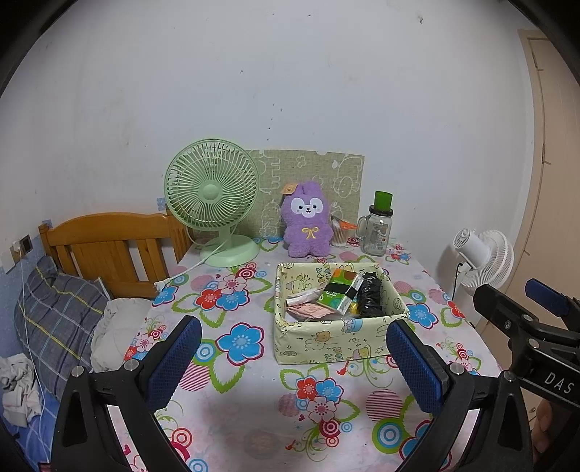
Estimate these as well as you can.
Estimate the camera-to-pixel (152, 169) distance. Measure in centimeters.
59.4
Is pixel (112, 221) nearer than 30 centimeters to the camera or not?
No
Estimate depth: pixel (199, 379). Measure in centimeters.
28.4
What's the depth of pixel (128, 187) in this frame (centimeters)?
60.6
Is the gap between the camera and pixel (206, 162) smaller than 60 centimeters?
Yes
